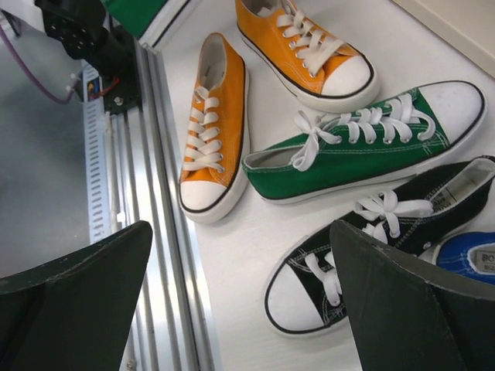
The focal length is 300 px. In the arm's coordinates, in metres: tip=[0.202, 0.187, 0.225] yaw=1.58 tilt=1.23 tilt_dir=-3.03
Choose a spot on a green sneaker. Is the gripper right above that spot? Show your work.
Green sneaker: pixel (410, 133)
Where the gripper would land: (291, 264)
Error right in the image ≈ 0.127 m
Error up in the image ≈ 0.121 m
Image right, in the arm's axes = (cos(yaw), sin(yaw)) = (cos(1.58), sin(1.58)) = (-0.009, 1.000)
Image up, in the arm's axes = (-sin(yaw), cos(yaw)) = (-1.000, -0.009)
Move = error right * image right + error up * image up = 0.127 * (-0.009, 1.000) + 0.121 * (-1.000, -0.009) = (-0.122, 0.126) m
New position = tip + move = (0.202, 0.187) + (-0.122, 0.126) = (0.080, 0.313) m
Distance to move = sqrt((-0.122)^2 + 0.126^2) = 0.175 m
Lined up (within 0.02 m)? 0.175 >= 0.02, so no
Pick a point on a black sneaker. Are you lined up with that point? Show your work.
Black sneaker: pixel (411, 216)
Where the gripper would land: (291, 264)
Error right in the image ≈ 0.110 m
Error up in the image ≈ 0.032 m
Image right, in the arm's axes = (cos(yaw), sin(yaw)) = (cos(1.58), sin(1.58)) = (-0.009, 1.000)
Image up, in the arm's axes = (-sin(yaw), cos(yaw)) = (-1.000, -0.009)
Move = error right * image right + error up * image up = 0.110 * (-0.009, 1.000) + 0.032 * (-1.000, -0.009) = (-0.033, 0.110) m
New position = tip + move = (0.202, 0.187) + (-0.033, 0.110) = (0.169, 0.297) m
Distance to move = sqrt((-0.033)^2 + 0.110^2) = 0.115 m
Lined up (within 0.02 m)? 0.115 >= 0.02, so no
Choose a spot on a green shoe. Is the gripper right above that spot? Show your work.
Green shoe: pixel (151, 21)
Where the gripper would land: (291, 264)
Error right in the image ≈ -0.121 m
Error up in the image ≈ 0.243 m
Image right, in the arm's axes = (cos(yaw), sin(yaw)) = (cos(1.58), sin(1.58)) = (-0.009, 1.000)
Image up, in the arm's axes = (-sin(yaw), cos(yaw)) = (-1.000, -0.009)
Move = error right * image right + error up * image up = -0.121 * (-0.009, 1.000) + 0.243 * (-1.000, -0.009) = (-0.242, -0.123) m
New position = tip + move = (0.202, 0.187) + (-0.242, -0.123) = (-0.040, 0.064) m
Distance to move = sqrt((-0.242)^2 + (-0.123)^2) = 0.271 m
Lined up (within 0.02 m)? 0.271 >= 0.02, so no
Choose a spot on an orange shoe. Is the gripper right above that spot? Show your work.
Orange shoe: pixel (332, 79)
Where the gripper would land: (291, 264)
Error right in the image ≈ 0.060 m
Error up in the image ≈ 0.209 m
Image right, in the arm's axes = (cos(yaw), sin(yaw)) = (cos(1.58), sin(1.58)) = (-0.009, 1.000)
Image up, in the arm's axes = (-sin(yaw), cos(yaw)) = (-1.000, -0.009)
Move = error right * image right + error up * image up = 0.060 * (-0.009, 1.000) + 0.209 * (-1.000, -0.009) = (-0.210, 0.058) m
New position = tip + move = (0.202, 0.187) + (-0.210, 0.058) = (-0.008, 0.245) m
Distance to move = sqrt((-0.210)^2 + 0.058^2) = 0.218 m
Lined up (within 0.02 m)? 0.218 >= 0.02, so no
